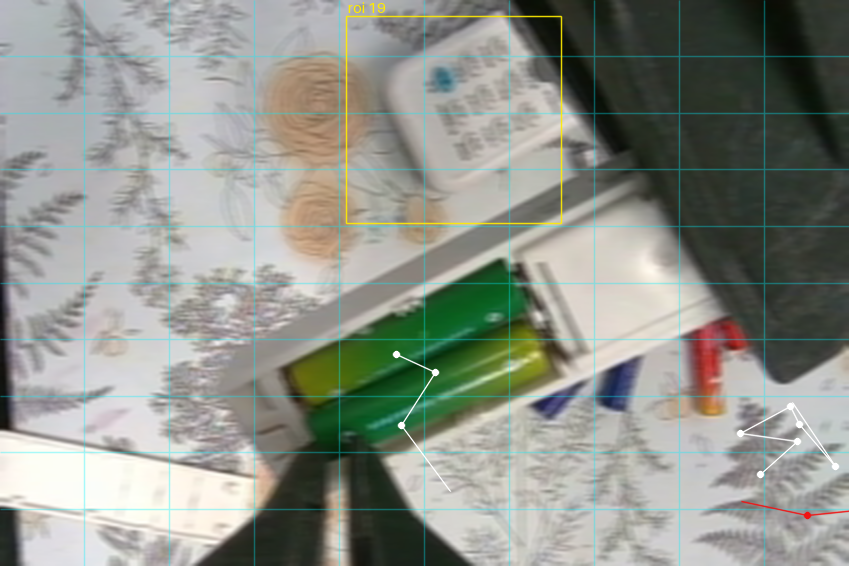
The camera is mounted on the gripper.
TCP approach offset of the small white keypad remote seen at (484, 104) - 6.8 in
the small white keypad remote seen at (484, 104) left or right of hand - Right
